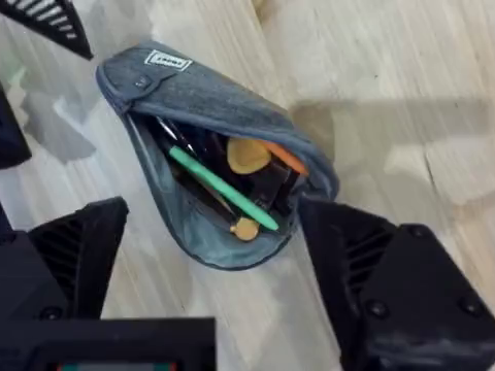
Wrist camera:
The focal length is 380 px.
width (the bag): 11.2 cm
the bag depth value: 33.8 cm
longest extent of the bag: 21.7 cm
